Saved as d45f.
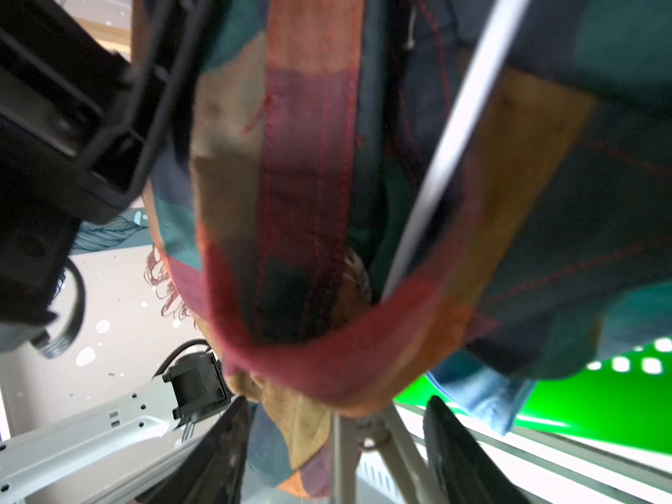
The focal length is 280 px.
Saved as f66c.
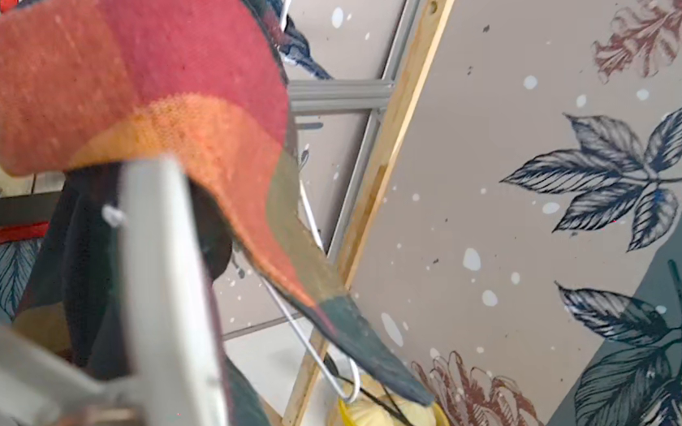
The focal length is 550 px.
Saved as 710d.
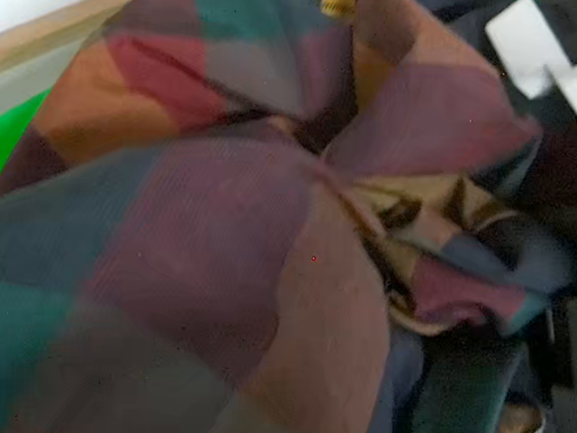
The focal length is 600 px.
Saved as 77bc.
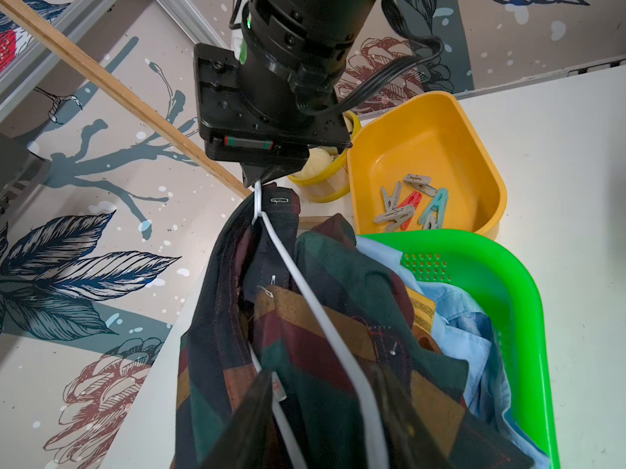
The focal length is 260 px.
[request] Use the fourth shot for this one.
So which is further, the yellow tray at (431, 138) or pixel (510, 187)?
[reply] The yellow tray at (431, 138)
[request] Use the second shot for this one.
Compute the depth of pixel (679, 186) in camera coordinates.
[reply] 0.774 meters
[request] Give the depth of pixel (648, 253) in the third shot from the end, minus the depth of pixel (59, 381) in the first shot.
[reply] 0.231 meters
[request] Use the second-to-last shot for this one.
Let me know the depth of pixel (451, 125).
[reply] 0.197 meters
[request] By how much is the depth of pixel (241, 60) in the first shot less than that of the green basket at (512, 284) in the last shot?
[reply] 0.133 meters
